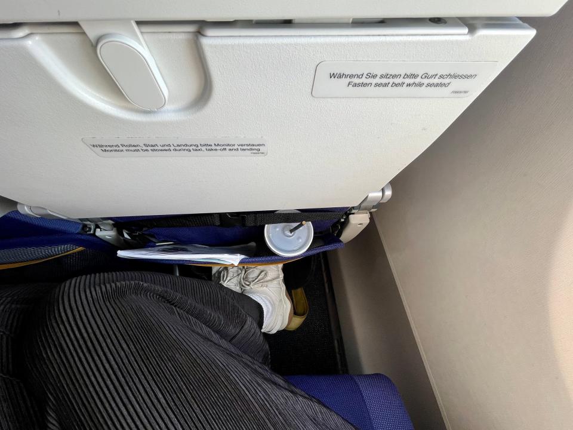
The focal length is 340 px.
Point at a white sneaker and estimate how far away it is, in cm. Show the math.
Position in the image: (268, 295)
Opposite edges: (256, 266), (281, 329)
Size in the image = sqrt((281 - 256)**2 + (329 - 266)**2) = 68 px
Physical size ~ 17.0 cm
Distance = focal length * physical size / size in the image = 340 * 17.0 / 68 = 85.0 cm
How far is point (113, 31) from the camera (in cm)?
28.9
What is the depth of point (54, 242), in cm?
59.9
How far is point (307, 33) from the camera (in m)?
0.299
